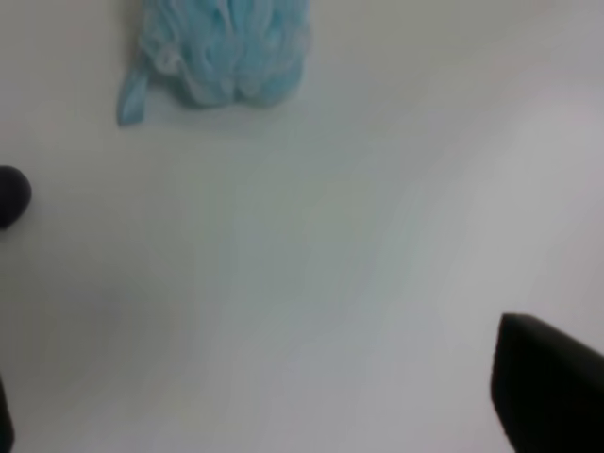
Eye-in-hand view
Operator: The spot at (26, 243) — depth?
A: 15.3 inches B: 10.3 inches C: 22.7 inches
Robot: A
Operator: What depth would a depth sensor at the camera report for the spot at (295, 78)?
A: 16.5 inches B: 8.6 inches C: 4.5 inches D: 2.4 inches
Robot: A
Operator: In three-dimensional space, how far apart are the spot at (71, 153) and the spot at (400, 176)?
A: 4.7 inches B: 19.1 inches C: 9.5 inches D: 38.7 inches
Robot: C
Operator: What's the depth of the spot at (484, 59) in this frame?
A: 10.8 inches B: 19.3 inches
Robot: B
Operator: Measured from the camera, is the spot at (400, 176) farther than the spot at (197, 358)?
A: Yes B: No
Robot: A
